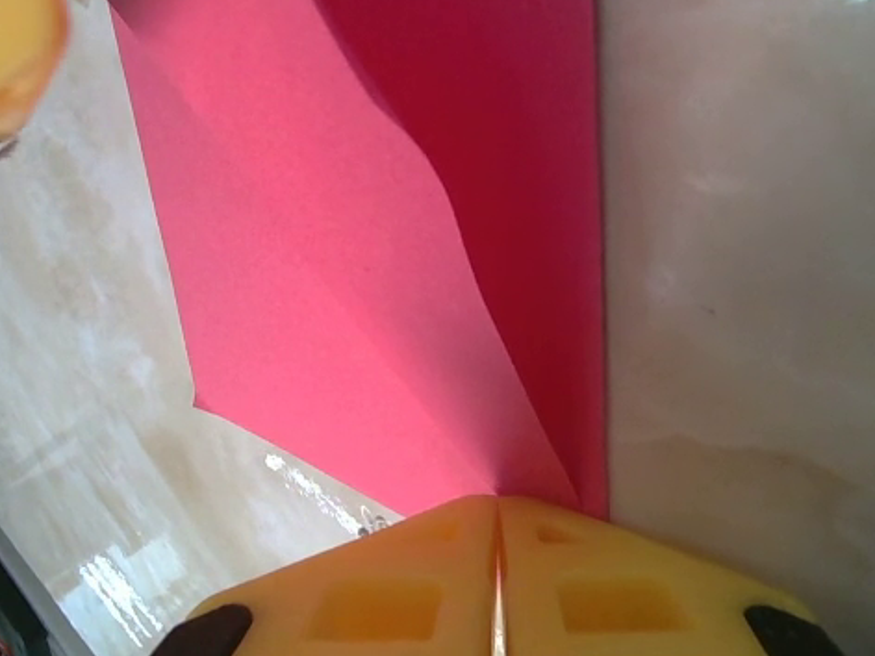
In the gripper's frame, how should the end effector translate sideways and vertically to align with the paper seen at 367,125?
Left by 0.015m, then up by 0.049m.
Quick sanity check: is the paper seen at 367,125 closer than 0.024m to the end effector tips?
No.
